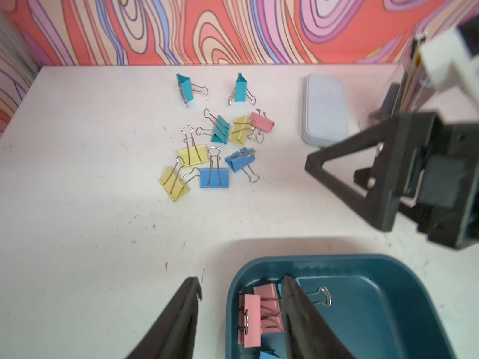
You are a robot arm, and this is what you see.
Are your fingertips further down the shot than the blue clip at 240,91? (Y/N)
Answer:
Y.
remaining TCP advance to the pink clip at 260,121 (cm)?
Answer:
~36.8 cm.
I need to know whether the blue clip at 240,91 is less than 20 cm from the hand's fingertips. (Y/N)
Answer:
N.
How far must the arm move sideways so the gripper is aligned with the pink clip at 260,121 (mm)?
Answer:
48 mm to the right.
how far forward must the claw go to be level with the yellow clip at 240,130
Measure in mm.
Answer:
~337 mm.
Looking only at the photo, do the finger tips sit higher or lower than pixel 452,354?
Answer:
Higher.
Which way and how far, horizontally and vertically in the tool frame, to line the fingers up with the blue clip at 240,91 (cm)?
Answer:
0.6 cm to the right / 4.3 cm up.
